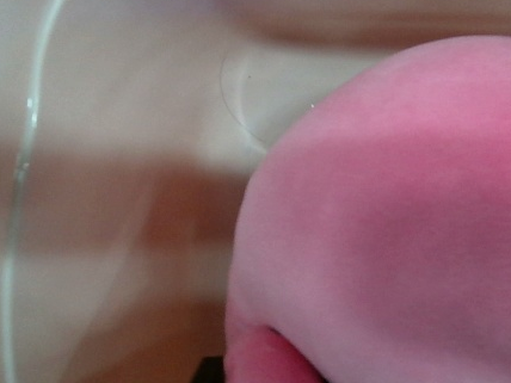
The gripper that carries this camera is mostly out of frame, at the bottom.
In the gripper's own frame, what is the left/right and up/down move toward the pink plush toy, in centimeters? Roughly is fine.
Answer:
Move 4 cm right and 6 cm up.
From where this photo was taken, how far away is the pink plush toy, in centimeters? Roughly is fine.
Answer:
About 10 cm.
